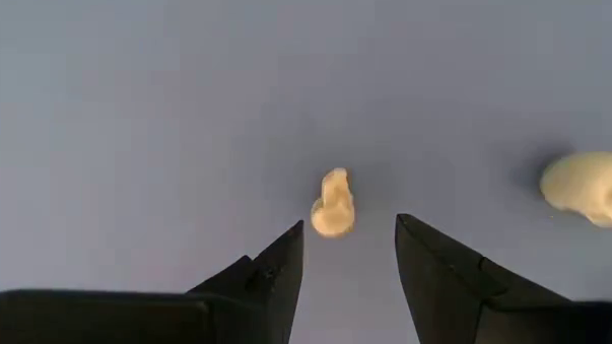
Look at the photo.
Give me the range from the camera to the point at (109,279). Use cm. ~14.9 centimeters
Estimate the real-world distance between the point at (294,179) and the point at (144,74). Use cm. ~6.9 centimeters
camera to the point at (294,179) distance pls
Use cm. ~12.8 centimeters
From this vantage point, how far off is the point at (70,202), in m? ~0.142 meters
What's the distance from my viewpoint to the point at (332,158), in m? ~0.124 meters
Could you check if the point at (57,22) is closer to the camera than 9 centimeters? no
